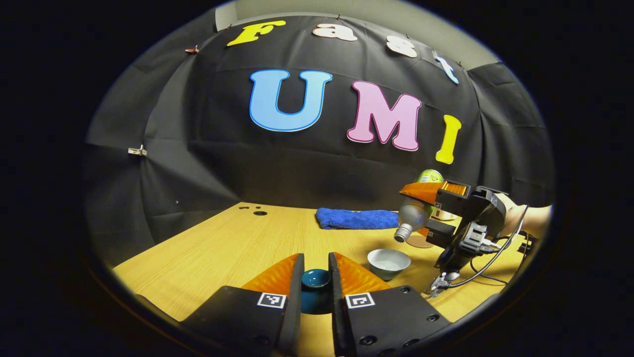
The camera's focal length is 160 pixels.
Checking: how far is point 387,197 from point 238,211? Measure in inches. 25.8 inches
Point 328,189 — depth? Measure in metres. 0.672 metres from the camera.
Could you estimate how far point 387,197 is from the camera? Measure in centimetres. 69.7 centimetres.
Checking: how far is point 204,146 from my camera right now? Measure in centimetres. 53.4 centimetres.
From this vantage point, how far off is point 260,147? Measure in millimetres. The camera is 592 millimetres from point 260,147.
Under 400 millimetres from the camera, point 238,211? No.
